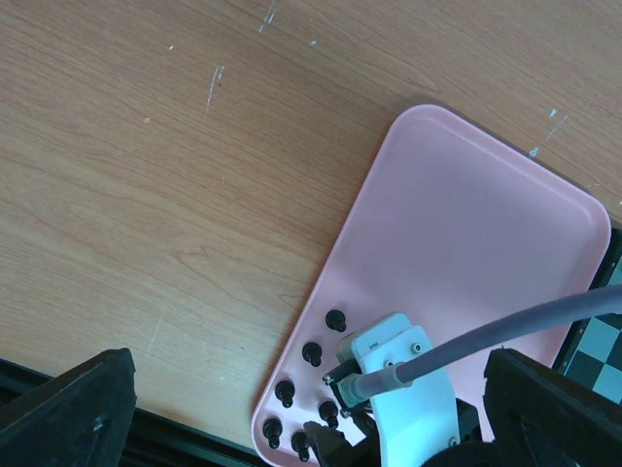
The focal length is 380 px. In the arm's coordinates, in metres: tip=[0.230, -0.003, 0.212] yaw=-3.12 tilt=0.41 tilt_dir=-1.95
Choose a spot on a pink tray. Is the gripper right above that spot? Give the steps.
Pink tray: pixel (463, 235)
Spot straight below the gripper: (266, 266)
Gap right in the image ≈ 0.162 m
Gap up in the image ≈ 0.020 m
Image right, in the arm's axes = (cos(yaw), sin(yaw)) = (cos(-3.12), sin(-3.12)) = (-1.000, -0.022)
Image up, in the arm's axes = (-sin(yaw), cos(yaw)) = (0.022, -1.000)
Move = gap right × image right + gap up × image up = 0.162 × (-1.000, -0.022) + 0.020 × (0.022, -1.000) = (-0.162, -0.024) m
Target = tip + move = (0.230, -0.003) + (-0.162, -0.024) = (0.068, -0.027) m
Distance to move = √((-0.162)² + (-0.024)²) = 0.164 m
Lined up (within 0.02 m)? 0.164 ≥ 0.02, so no
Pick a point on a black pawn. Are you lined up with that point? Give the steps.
Black pawn: pixel (273, 428)
Spot straight below the gripper: (266, 266)
Gap right in the image ≈ 0.003 m
Gap up in the image ≈ -0.126 m
Image right, in the arm's axes = (cos(yaw), sin(yaw)) = (cos(-3.12), sin(-3.12)) = (-1.000, -0.022)
Image up, in the arm's axes = (-sin(yaw), cos(yaw)) = (0.022, -1.000)
Move = gap right × image right + gap up × image up = 0.003 × (-1.000, -0.022) + (-0.126) × (0.022, -1.000) = (-0.006, 0.126) m
Target = tip + move = (0.230, -0.003) + (-0.006, 0.126) = (0.224, 0.123) m
Distance to move = √((-0.006)² + 0.126²) = 0.126 m
Lined up (within 0.02 m)? 0.126 ≥ 0.02, so no
